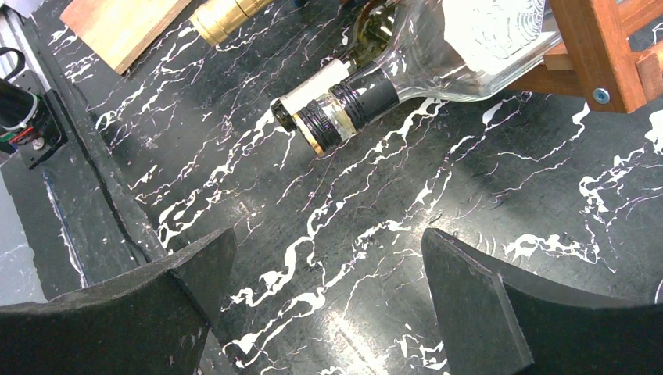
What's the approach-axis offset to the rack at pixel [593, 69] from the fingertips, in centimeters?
~4.8 centimeters
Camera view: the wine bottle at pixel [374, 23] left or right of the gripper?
right
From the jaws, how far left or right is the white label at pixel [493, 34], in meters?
right: 0.080 meters
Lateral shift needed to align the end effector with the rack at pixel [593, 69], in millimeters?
right: 113 millimeters
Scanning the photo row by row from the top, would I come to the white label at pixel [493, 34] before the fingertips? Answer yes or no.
yes
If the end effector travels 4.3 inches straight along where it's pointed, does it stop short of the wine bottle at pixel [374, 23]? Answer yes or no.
yes
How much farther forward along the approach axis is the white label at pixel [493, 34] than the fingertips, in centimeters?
~7.8 centimeters
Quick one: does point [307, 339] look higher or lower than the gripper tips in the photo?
lower
